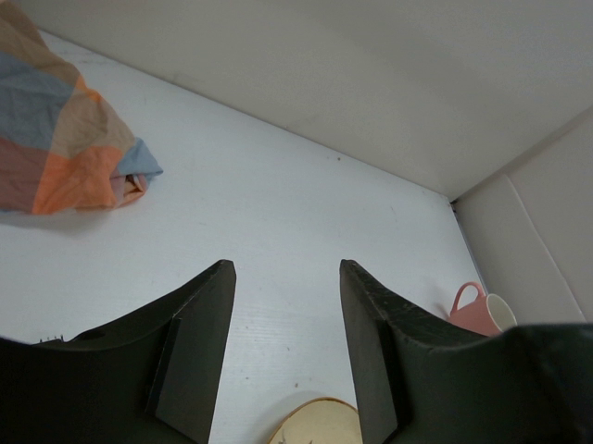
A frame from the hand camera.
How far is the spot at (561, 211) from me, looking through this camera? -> 0.815 m
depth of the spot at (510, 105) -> 0.751 m
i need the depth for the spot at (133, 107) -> 0.548 m
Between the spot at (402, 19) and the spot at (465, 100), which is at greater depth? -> The spot at (465, 100)
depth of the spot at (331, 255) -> 0.625 m
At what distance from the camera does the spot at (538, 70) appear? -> 0.683 m
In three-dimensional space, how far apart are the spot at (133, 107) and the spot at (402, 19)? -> 0.442 m
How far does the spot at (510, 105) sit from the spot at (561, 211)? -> 0.276 m
